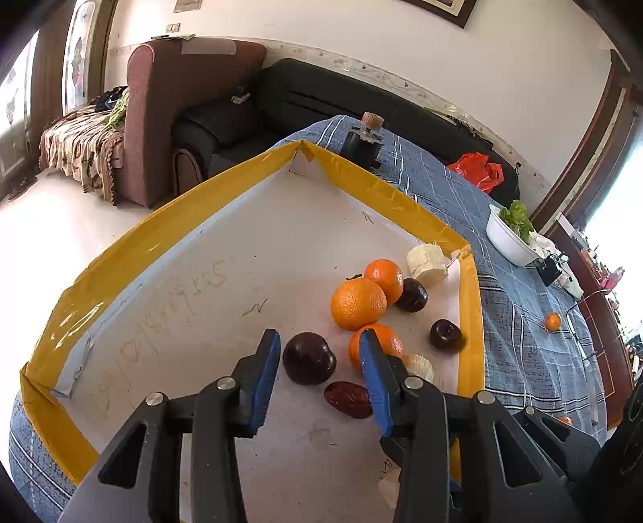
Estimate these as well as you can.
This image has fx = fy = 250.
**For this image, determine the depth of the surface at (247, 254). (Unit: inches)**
The camera is 6.9 inches from the surface at (247, 254).

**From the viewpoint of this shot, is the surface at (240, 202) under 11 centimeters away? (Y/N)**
N

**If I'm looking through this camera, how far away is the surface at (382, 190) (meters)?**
0.254 meters or so.

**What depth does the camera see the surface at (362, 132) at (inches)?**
Somewhere near 13.6 inches.

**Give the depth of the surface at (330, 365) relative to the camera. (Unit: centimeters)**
The camera is 12.4 centimeters from the surface at (330, 365).

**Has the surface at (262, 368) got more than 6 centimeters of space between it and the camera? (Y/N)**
Y

